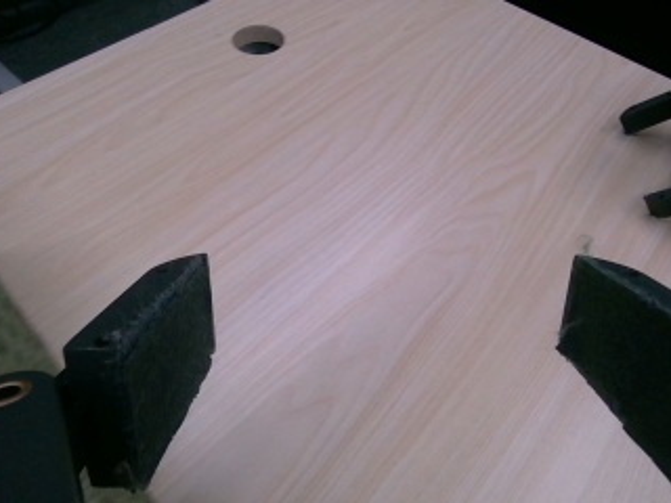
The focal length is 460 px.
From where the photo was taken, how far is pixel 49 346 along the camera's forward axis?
0.263m

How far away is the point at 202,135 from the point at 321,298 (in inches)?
6.83

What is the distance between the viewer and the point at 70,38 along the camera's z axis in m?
1.506

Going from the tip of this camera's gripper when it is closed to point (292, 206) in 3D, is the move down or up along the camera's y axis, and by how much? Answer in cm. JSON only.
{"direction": "up", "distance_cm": 4.0}

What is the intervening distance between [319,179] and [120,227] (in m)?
0.143

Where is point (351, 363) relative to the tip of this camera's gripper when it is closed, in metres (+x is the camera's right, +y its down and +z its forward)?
(-0.003, 0.058, 0.152)

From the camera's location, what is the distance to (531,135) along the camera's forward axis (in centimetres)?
38.4

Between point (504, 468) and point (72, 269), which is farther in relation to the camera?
point (72, 269)

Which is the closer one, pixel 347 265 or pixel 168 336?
pixel 168 336

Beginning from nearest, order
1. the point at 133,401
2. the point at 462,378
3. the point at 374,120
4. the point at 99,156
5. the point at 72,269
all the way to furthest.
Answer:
1. the point at 133,401
2. the point at 462,378
3. the point at 72,269
4. the point at 99,156
5. the point at 374,120

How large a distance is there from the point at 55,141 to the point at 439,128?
0.998 ft

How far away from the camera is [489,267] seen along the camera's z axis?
0.308 metres

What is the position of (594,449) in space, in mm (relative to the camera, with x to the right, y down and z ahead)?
(143, 109, 245)

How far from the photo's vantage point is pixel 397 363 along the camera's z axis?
0.875ft

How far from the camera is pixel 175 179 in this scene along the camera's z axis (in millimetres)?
337

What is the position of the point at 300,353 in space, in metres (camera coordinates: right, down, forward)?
(-0.020, 0.060, 0.268)

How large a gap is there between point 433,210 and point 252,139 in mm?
153

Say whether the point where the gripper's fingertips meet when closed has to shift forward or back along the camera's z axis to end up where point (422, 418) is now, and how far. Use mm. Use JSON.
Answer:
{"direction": "forward", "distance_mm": 137}

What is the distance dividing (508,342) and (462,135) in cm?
18.5

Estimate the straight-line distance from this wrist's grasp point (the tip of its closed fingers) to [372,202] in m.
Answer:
0.225

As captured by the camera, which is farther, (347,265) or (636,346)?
(347,265)

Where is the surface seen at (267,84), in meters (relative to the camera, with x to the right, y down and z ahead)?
(-0.060, -0.147, 0.402)

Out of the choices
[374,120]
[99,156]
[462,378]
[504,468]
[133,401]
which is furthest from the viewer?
[374,120]

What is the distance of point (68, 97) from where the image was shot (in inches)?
15.00

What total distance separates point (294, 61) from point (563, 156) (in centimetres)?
25.2

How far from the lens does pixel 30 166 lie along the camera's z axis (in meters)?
0.338

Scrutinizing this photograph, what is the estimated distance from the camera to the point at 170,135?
362mm
